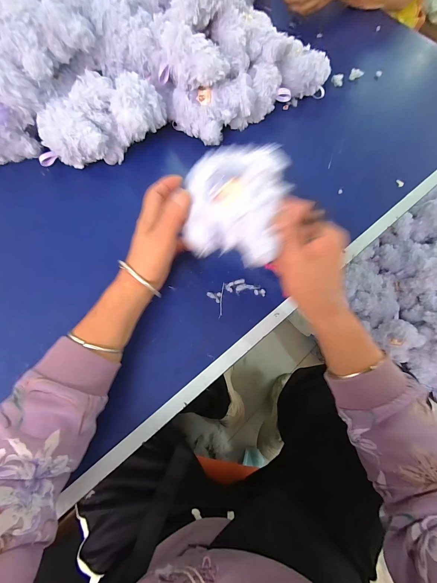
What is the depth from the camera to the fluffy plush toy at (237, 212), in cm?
27.9
